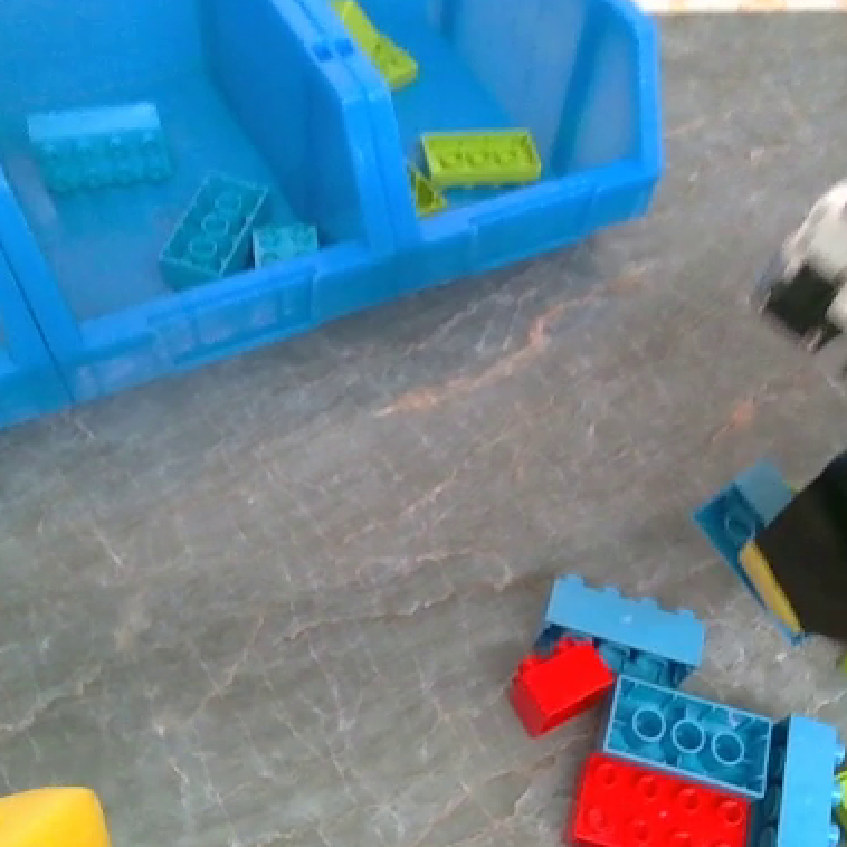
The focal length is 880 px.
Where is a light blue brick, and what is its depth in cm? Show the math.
Location: (86, 146)
Endpoints: (35, 155), (163, 139)
Apparent size = sqrt((163 - 35)**2 + (155 - 139)**2) = 129 px
Real size ~ 6.2 cm
Depth = focal length * real size / apparent size = 880 * 6.2 / 129 = 42.3 cm
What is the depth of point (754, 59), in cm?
61.0
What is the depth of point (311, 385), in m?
0.423
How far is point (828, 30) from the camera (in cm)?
64.3
